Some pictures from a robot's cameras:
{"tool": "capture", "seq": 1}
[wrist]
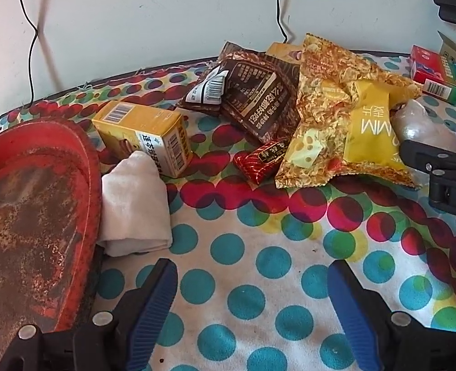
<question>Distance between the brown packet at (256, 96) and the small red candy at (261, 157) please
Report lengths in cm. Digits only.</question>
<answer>6.8</answer>
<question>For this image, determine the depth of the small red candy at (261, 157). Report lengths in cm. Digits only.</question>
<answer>22.5</answer>
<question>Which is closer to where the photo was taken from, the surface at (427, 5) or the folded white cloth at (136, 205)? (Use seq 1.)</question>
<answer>folded white cloth at (136, 205)</answer>
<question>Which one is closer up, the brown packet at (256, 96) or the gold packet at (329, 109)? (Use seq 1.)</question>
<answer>gold packet</answer>
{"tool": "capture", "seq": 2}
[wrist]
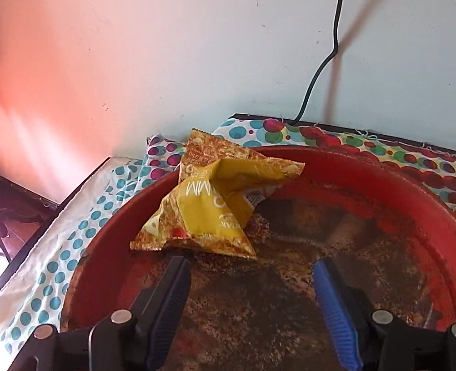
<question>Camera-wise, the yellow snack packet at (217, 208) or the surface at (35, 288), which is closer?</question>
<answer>yellow snack packet at (217, 208)</answer>
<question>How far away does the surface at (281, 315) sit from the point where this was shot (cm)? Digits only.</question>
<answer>19.2</answer>
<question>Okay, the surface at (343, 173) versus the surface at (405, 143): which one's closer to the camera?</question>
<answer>surface at (343, 173)</answer>
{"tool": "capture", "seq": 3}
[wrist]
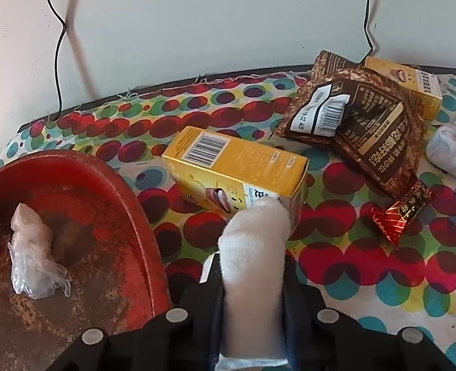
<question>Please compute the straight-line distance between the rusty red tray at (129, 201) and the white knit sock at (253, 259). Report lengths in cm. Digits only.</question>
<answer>10.6</answer>
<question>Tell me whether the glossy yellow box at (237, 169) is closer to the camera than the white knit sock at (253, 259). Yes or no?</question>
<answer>No.</answer>
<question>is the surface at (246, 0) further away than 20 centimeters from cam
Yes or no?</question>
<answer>Yes.</answer>
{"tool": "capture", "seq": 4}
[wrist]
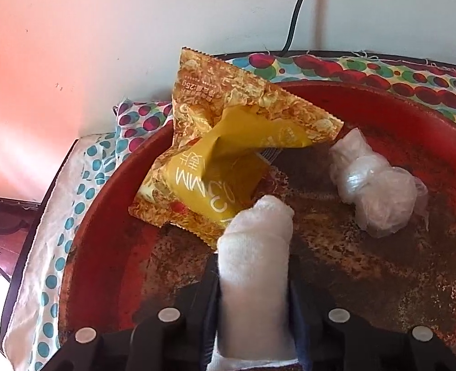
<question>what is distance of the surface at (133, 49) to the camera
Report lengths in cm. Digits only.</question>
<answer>38.5</answer>
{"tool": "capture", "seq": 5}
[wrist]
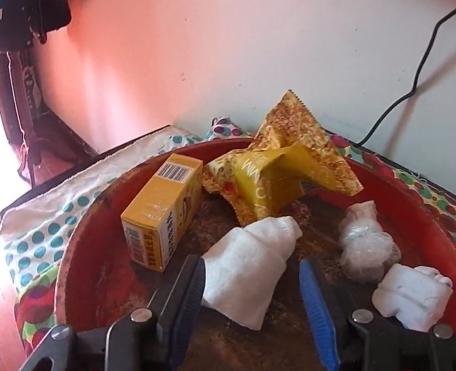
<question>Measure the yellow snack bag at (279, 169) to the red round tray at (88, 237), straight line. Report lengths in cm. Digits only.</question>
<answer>15.8</answer>
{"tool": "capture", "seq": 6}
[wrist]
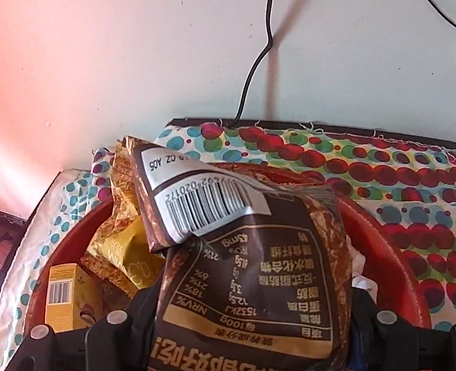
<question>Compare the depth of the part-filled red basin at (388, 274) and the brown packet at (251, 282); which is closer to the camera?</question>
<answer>brown packet</answer>
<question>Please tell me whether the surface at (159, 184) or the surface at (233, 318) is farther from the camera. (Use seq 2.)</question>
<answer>surface at (159, 184)</answer>
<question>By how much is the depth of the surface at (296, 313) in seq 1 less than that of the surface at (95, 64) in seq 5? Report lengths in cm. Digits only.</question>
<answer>76.2</answer>
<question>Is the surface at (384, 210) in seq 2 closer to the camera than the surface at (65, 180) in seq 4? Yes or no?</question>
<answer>Yes.</answer>
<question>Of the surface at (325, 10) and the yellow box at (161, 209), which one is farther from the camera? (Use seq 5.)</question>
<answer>surface at (325, 10)</answer>
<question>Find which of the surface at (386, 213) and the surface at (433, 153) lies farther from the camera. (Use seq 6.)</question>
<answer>surface at (433, 153)</answer>
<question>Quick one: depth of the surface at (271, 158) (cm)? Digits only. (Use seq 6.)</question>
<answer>33.9</answer>
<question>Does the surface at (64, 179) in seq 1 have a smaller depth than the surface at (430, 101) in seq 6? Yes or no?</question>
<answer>Yes.</answer>
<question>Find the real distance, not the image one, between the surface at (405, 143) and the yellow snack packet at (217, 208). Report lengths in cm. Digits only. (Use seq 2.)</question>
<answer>31.2</answer>
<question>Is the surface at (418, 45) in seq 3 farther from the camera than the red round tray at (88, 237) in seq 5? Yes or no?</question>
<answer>Yes.</answer>
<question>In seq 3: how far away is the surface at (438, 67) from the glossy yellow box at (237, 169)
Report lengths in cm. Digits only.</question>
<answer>36.3</answer>
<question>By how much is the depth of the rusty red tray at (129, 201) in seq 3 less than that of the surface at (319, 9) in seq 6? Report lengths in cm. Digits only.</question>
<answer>9.7</answer>
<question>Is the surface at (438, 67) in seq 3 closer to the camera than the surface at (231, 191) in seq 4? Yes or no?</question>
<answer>No.</answer>
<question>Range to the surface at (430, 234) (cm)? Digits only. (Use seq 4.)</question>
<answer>16.1</answer>
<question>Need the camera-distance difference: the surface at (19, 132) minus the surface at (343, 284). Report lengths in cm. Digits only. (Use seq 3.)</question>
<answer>18.7</answer>
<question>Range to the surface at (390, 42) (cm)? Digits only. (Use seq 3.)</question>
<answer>28.6</answer>
